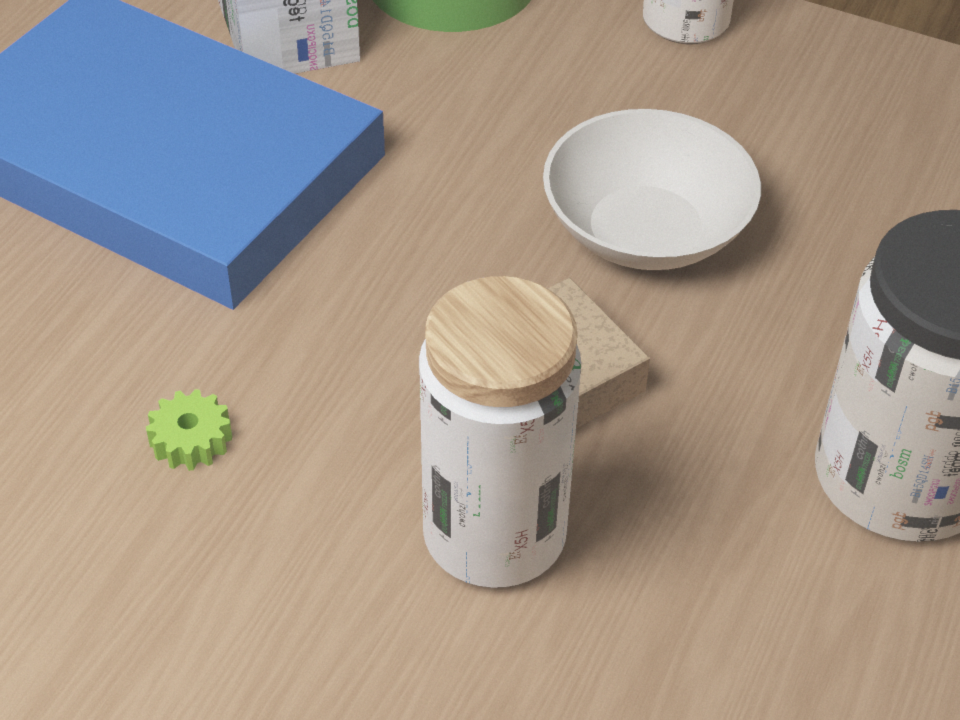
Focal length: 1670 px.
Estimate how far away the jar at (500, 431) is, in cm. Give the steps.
Actual span ≈ 6.3 cm
Opposite edges: (421, 431), (575, 431)
Span in the image = 575 - 421 = 154 px
Distance from the camera = focal length · actual span / span in the image = 1670 · 6.3 / 154 = 68.3 cm
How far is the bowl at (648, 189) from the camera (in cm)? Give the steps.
Actual span ≈ 11.1 cm
Opposite edges: (545, 189), (760, 189)
Span in the image = 760 - 545 = 215 px
Distance from the camera = focal length · actual span / span in the image = 1670 · 11.1 / 215 = 86.2 cm
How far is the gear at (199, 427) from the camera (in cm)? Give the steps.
Actual span ≈ 3.8 cm
Opposite edges: (148, 437), (229, 422)
Span in the image = √((229 - 148)² + (437 - 422)²) = 82 px
Distance from the camera = focal length · actual span / span in the image = 1670 · 3.8 / 82 = 77.4 cm
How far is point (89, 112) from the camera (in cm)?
90.1
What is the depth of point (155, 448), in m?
0.781
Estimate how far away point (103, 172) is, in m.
0.870
